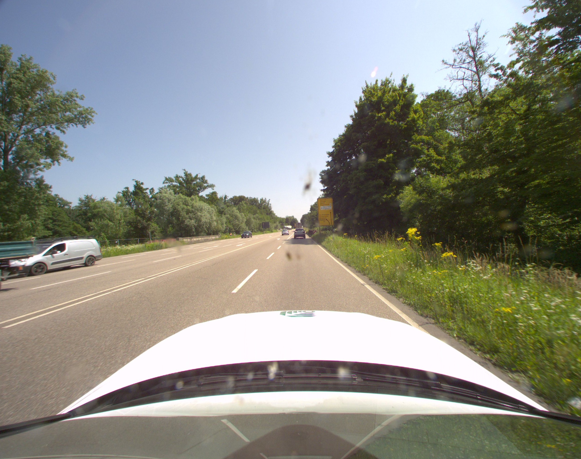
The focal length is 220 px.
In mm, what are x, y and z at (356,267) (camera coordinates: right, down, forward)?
(2379, 1480, 8385)

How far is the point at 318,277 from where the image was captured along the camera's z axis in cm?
702

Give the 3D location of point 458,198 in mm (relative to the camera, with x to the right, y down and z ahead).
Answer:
(9008, -1637, 11983)

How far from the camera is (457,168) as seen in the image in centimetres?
1294

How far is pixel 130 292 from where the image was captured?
5653mm

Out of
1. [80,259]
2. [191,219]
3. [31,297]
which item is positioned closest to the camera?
[31,297]

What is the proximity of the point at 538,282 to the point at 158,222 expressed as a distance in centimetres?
6510

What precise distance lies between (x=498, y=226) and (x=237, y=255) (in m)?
16.6

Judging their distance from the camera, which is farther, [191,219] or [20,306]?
[191,219]

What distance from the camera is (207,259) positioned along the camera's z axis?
1232 cm

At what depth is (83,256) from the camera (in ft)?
44.8

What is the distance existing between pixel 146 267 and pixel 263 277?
7.93 m

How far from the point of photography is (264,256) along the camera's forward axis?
12.2 meters

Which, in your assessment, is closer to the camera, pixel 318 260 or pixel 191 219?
pixel 318 260

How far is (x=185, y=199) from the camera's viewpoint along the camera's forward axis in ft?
190

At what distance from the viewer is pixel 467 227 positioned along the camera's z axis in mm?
16196

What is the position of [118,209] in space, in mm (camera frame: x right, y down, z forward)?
(-30144, -3236, 37320)

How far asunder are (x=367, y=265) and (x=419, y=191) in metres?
10.2

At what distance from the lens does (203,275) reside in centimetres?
753

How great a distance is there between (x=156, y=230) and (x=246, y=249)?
1144 inches

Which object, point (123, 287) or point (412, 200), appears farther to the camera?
point (412, 200)

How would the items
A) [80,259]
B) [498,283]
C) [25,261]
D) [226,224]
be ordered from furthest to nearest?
[226,224] → [80,259] → [25,261] → [498,283]

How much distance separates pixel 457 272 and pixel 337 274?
3539 millimetres
